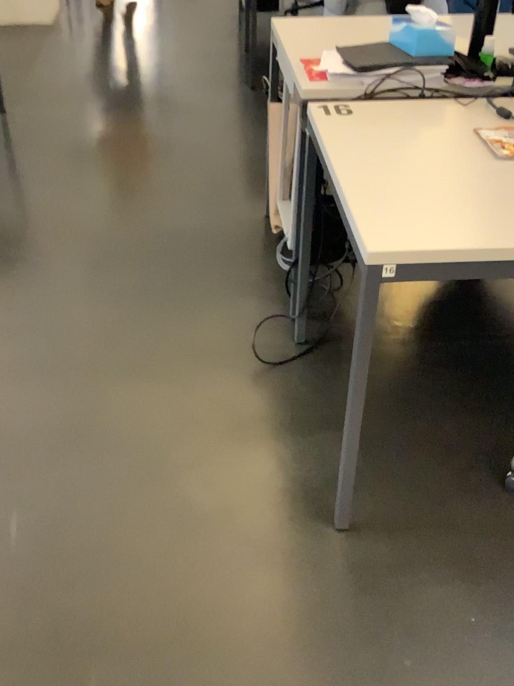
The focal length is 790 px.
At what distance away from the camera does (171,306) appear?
8.64ft

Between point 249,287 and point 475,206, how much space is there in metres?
1.25

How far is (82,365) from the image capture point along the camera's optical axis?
235cm

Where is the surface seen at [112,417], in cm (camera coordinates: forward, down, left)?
(216, 20, 40)

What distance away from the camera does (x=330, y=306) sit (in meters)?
2.57

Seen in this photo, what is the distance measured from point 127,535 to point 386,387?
87cm

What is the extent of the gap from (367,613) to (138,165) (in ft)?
8.25

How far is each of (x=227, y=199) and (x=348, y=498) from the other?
180 centimetres

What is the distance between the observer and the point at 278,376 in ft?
7.62

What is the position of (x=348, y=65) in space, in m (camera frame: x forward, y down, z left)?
(2.30, -0.79, -0.26)

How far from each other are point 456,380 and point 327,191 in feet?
2.76

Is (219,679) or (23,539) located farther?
(23,539)

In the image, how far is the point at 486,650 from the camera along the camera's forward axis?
1584 mm

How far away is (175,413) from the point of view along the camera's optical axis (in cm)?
218

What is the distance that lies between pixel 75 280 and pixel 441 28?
4.66ft

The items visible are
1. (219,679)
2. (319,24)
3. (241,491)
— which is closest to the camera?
(219,679)

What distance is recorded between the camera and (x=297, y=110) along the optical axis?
254cm

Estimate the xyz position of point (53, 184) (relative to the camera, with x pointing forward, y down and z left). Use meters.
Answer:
(3.43, -0.69, 0.89)

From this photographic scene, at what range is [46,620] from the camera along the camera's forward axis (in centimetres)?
161

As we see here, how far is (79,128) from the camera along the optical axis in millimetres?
3993

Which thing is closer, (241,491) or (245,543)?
(245,543)

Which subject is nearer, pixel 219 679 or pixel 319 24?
pixel 219 679

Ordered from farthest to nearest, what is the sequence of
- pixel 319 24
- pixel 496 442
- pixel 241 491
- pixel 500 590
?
pixel 319 24 → pixel 496 442 → pixel 241 491 → pixel 500 590
